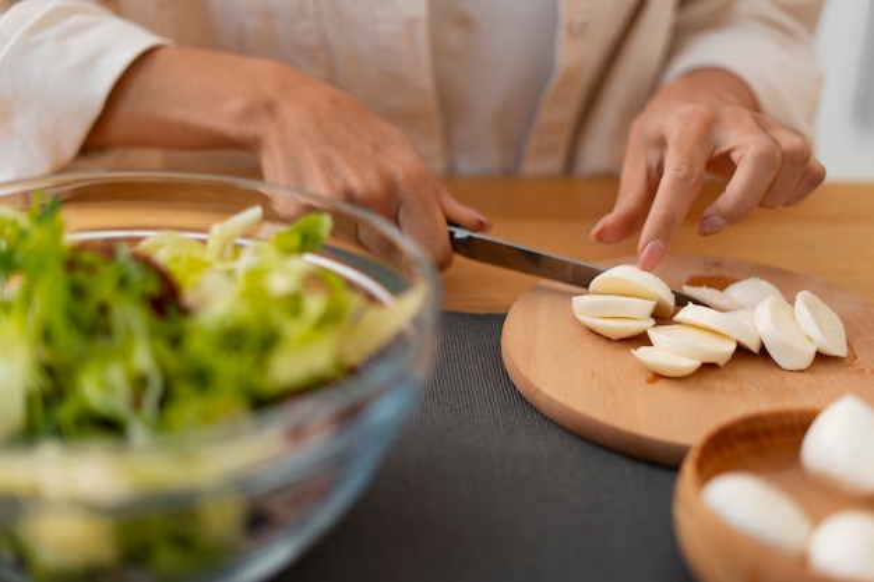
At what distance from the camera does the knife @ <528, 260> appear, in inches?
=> That's 28.9 in.
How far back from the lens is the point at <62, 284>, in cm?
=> The camera is 51.8 cm from the point at <62, 284>.
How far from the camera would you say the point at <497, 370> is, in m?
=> Approximately 0.678 m.
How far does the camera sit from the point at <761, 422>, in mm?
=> Close to 582 mm.
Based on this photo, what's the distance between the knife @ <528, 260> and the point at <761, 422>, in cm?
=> Best guess: 18.6 cm.
